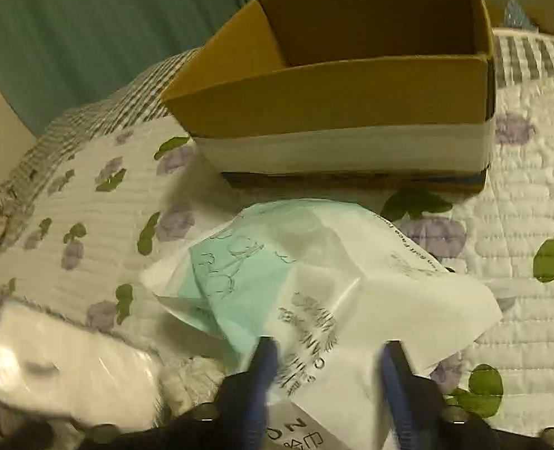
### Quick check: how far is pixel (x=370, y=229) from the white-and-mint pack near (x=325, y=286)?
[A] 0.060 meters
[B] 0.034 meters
B

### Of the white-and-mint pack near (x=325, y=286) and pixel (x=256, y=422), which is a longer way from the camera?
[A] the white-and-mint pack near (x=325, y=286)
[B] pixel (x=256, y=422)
A

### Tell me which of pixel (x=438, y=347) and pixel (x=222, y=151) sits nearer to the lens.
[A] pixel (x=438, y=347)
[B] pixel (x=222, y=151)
A

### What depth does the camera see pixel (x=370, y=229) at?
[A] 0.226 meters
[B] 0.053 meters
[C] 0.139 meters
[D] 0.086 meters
C

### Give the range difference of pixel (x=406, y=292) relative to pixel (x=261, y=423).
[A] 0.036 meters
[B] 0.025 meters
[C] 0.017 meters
A

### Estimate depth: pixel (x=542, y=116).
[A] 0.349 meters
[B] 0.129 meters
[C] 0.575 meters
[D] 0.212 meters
D

